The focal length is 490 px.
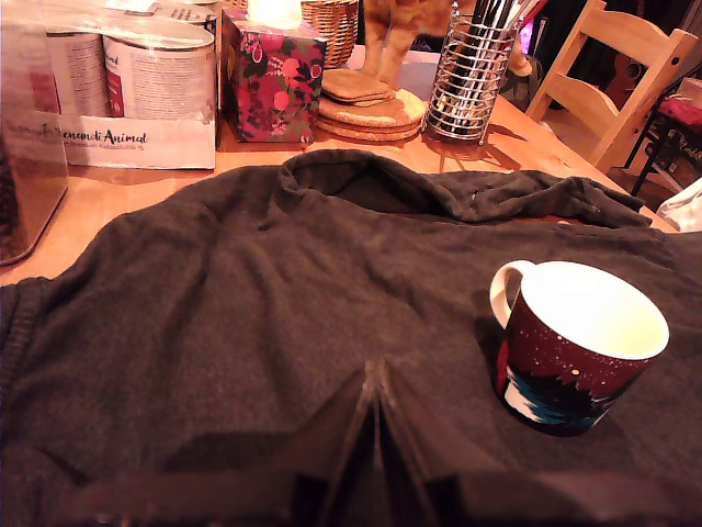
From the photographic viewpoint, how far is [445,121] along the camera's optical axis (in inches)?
26.12

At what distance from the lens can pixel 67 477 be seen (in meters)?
0.23

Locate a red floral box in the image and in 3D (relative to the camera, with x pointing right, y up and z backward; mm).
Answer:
(274,85), at (-87, 199, -541)

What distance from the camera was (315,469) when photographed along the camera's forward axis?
0.253 feet

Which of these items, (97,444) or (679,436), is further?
(679,436)

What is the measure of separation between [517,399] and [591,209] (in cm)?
31.0

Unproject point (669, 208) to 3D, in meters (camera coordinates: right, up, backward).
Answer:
(0.451, 0.085, -0.713)

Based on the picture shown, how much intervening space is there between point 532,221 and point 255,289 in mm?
314

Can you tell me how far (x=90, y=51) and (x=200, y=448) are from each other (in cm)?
35.2

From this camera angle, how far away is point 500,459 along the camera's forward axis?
28.2 cm

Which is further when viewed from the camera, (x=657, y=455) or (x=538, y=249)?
(x=538, y=249)

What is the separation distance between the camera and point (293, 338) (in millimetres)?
325

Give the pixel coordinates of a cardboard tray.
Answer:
(132, 145)

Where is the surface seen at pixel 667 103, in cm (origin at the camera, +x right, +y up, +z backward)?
(136.8, 71.7, -217.2)

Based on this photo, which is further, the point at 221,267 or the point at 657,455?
the point at 221,267

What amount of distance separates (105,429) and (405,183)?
0.32m

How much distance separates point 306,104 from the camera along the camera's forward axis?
1.861ft

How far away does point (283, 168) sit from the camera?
1.452 ft

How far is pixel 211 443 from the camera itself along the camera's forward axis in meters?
0.26

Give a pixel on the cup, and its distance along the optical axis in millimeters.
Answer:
(576,343), 259 millimeters
